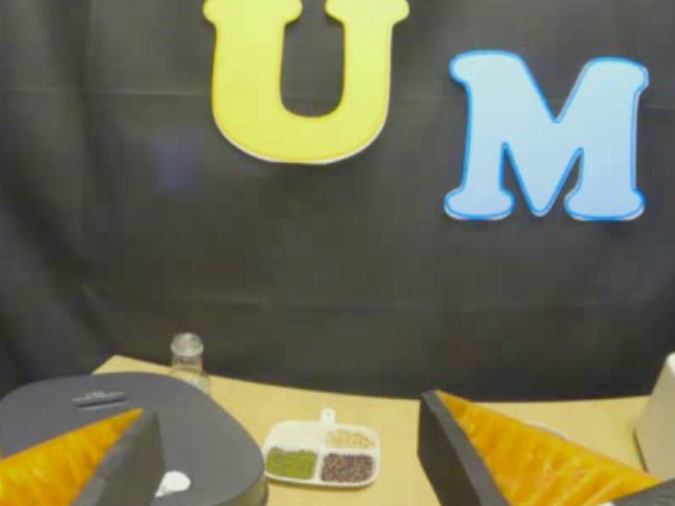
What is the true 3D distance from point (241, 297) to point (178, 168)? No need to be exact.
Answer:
0.31 meters.
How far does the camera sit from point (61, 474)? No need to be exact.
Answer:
0.12 meters.
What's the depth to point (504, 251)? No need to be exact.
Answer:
0.99 meters.
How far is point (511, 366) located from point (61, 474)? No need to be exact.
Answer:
1.05 meters.
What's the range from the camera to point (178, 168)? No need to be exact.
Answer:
0.99 meters.
